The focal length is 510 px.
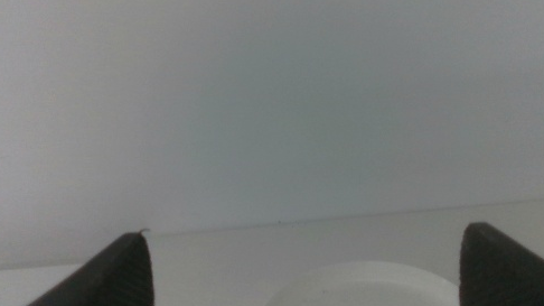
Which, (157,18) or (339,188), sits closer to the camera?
(157,18)

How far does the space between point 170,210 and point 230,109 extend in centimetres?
15.9

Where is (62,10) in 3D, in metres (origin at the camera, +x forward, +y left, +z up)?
(0.583, 0.237, 0.161)

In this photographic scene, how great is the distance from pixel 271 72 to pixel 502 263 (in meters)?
0.525

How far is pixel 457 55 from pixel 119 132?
422 millimetres

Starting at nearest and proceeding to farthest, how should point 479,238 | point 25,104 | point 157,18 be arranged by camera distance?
point 479,238 → point 157,18 → point 25,104

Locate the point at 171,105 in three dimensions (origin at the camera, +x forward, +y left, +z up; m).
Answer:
(0.621, 0.122, 0.057)

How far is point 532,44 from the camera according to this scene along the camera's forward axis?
589 mm

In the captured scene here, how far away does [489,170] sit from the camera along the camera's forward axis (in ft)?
2.116

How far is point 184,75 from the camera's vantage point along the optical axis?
1.996 feet

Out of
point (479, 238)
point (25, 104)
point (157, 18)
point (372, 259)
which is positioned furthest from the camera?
point (25, 104)

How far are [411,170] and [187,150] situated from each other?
28.7cm

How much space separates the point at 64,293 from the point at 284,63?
53.0 centimetres

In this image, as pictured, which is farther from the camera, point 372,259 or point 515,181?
point 515,181

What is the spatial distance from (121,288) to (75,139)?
577 mm

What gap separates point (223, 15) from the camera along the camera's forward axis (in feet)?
1.913

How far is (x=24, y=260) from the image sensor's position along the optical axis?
27.41 inches

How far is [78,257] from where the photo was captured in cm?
69.5

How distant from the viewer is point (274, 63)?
60.2 centimetres

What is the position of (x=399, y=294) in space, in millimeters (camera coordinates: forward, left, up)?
(479, -120, -133)

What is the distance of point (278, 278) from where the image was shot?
53.6 cm

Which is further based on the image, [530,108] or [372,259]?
[530,108]

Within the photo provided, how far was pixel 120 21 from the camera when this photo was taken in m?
0.587
